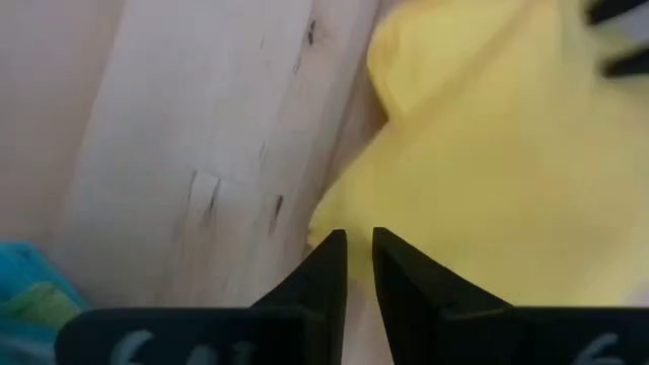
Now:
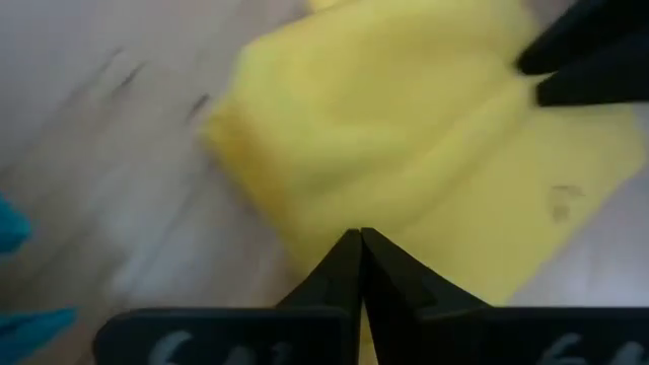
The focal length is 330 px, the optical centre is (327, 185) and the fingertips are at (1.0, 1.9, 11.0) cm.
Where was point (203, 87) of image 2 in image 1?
[277, 189]
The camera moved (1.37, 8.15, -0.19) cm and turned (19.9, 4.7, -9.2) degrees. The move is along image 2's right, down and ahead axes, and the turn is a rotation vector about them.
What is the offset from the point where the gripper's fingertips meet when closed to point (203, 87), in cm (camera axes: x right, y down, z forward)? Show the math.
Same point in image 1: (277, 189)
Lens distortion: small
Without the rotation = (277, 189) rotated by (-19.9, -4.7, 9.2) degrees = (235, 298)
Disparity in y = 298 - 87 = 211 px
Pixels from centre = 298 - 185 = 113 px
Depth = (focal length * move down - pixels from centre * move ahead) / disparity = (330 * 8.15 - 113 * (-0.19)) / 211 = (2689.5 - (-21.47)) / 211 = 2710.97 / 211 = 12.8 cm
Right of the camera = (x - centre x) * depth / focal length = (203 - 327) * 12.8 / 330 = -4.8 cm
Down from the camera = (y - centre y) * depth / focal length = (87 - 185) * 12.8 / 330 = -3.8 cm
Offset = (right, down, depth) - fingertips = (-4.8, -3.8, 12.8) - (1.0, 1.9, 11.0) = (-5.8, -5.7, 1.8) cm
Between the fingers? no
